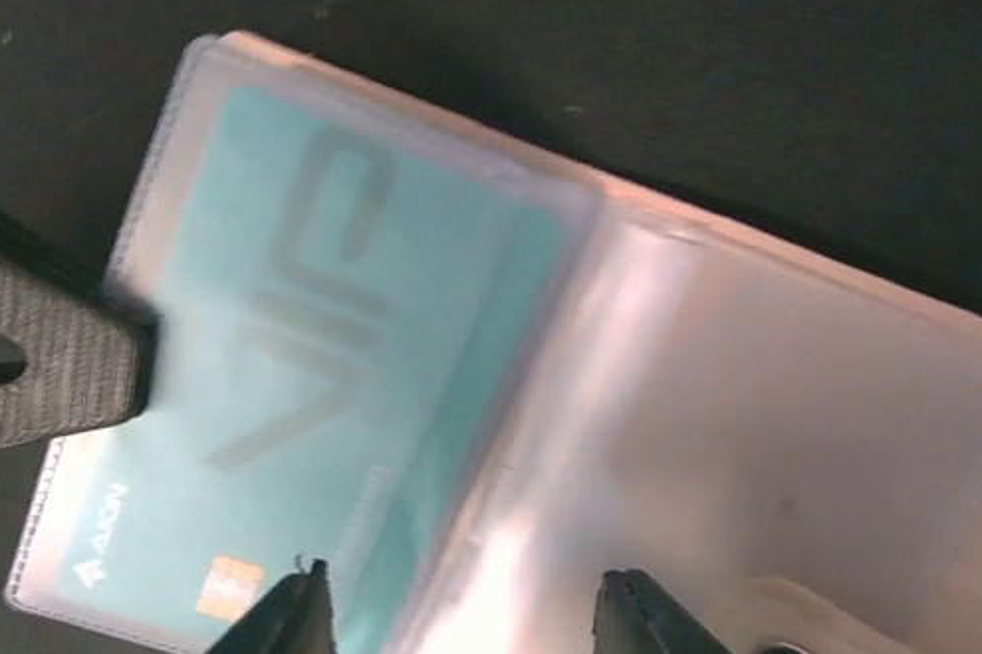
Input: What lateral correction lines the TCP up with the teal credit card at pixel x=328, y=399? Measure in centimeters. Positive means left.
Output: +2.2
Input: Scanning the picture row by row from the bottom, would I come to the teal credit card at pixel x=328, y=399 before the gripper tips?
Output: no
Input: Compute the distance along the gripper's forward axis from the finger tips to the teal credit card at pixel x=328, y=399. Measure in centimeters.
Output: 3.7
